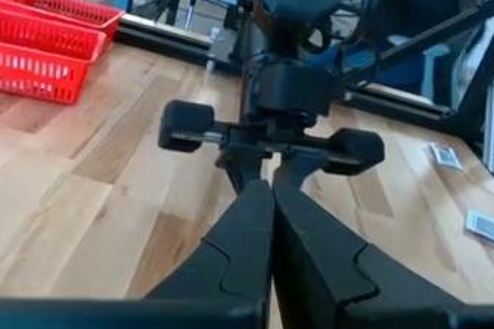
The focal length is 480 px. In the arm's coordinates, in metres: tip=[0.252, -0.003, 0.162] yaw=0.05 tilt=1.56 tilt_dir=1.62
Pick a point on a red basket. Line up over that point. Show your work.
Red basket: pixel (15, 53)
Spot straight below the gripper: below the image
Error right in the image: about -0.213 m
Error up in the image: about 0.380 m
Image right, in the arm's axes = (cos(yaw), sin(yaw)) = (cos(0.05), sin(0.05)) = (0.999, 0.050)
Image up, in the arm's axes = (-sin(yaw), cos(yaw)) = (-0.050, 0.999)
Move = error right * image right + error up * image up = -0.213 * (0.999, 0.050) + 0.380 * (-0.050, 0.999) = (-0.232, 0.369) m
New position = tip + move = (0.252, -0.003) + (-0.232, 0.369) = (0.020, 0.366) m
Length of the move = sqrt((-0.232)^2 + 0.369^2) = 0.436 m
Lined up before moving (within 0.02 m)? 0.436 >= 0.02, so no
